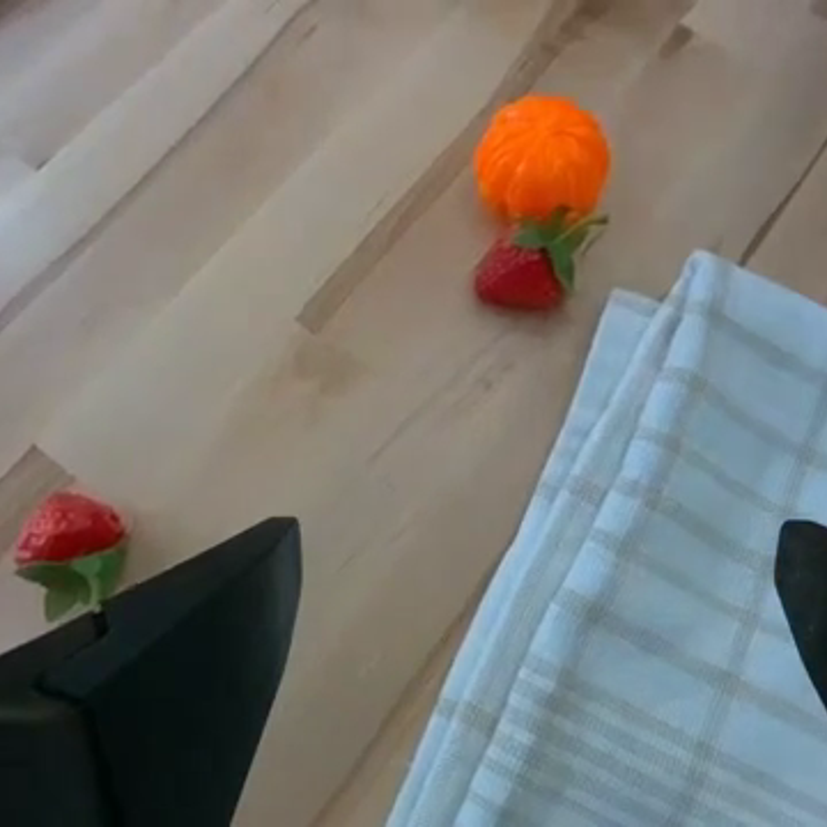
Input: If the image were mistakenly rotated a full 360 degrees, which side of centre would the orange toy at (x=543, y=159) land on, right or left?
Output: right
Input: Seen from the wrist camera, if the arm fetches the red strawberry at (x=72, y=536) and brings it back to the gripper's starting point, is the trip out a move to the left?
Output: yes
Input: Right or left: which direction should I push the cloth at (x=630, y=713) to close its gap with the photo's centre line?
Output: left
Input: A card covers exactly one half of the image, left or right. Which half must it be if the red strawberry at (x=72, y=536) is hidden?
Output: left
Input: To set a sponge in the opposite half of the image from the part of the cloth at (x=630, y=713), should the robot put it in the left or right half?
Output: left
